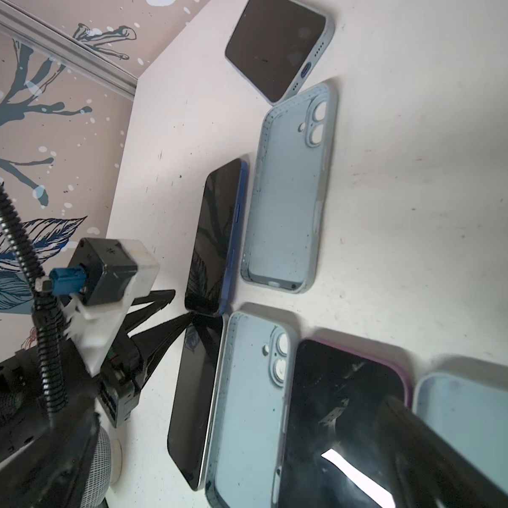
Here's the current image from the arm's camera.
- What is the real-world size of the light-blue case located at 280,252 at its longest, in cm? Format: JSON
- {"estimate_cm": 15.3}
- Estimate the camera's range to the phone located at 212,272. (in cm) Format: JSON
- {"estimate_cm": 28.3}
